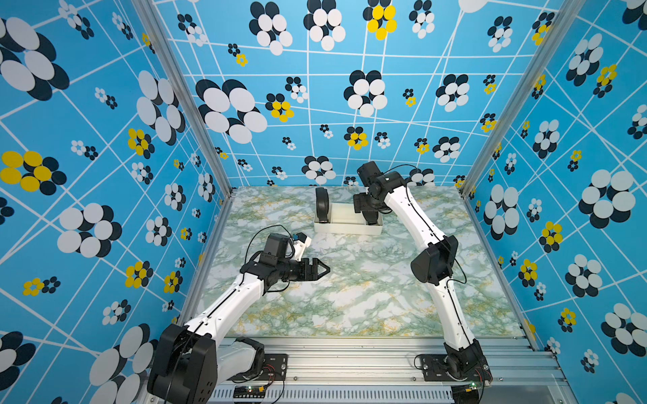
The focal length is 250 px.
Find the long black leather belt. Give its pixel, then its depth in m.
(322, 198), 0.970 m
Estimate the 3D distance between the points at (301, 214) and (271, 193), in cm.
20.7
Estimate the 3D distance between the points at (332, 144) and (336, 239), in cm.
41.1
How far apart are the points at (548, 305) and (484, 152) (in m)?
0.625
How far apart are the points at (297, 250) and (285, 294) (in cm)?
23.5
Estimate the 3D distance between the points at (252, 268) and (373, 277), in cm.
49.7
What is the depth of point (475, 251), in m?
1.007
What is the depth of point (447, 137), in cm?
104.3
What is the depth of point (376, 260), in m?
0.989
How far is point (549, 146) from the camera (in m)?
0.790
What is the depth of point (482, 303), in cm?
87.7
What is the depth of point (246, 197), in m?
1.208
